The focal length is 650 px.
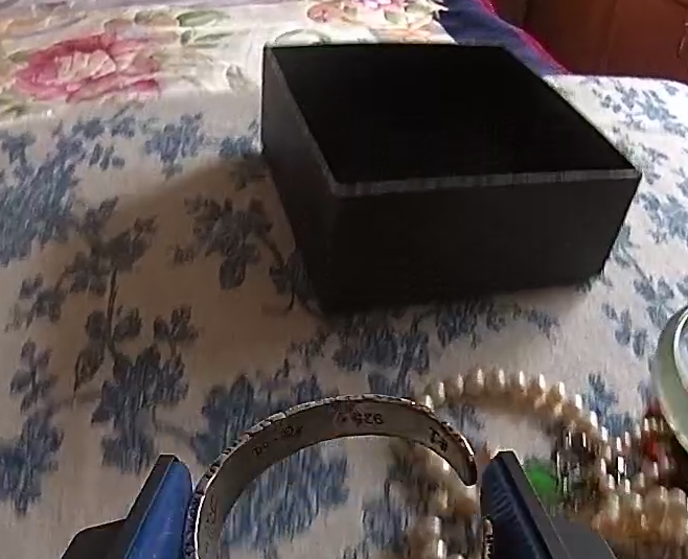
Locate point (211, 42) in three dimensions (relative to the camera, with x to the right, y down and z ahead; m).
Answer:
(-0.249, -0.451, 1.144)

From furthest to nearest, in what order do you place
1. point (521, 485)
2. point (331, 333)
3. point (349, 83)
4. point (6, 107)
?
point (6, 107), point (349, 83), point (331, 333), point (521, 485)

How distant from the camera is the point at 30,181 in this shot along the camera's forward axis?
0.960ft

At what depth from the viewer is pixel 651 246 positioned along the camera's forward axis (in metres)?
0.295

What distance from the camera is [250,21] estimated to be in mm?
1233

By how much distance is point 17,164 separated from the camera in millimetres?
302

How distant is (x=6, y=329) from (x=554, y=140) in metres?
0.249

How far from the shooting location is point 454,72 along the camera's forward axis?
1.034ft

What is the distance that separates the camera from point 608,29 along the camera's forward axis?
1.597m

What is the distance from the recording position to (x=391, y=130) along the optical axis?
0.322 metres

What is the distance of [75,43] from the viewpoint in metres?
1.116

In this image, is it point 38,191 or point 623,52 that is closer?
point 38,191

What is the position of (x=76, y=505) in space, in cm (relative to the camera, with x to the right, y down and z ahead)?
(-7.9, 6.6, 17.1)

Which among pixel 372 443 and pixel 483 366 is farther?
pixel 483 366

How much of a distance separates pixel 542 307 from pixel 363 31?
1.109 meters

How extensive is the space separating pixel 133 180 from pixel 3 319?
0.101 meters

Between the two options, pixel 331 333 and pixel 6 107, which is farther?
pixel 6 107

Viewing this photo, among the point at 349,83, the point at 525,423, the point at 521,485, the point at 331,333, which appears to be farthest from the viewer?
the point at 349,83

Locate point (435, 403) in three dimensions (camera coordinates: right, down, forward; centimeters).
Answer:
(3.1, 4.1, 21.1)

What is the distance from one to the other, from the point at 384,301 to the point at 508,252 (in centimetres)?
5.1

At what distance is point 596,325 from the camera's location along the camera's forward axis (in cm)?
24.9

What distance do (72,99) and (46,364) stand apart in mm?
883

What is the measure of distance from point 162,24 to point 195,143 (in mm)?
1016
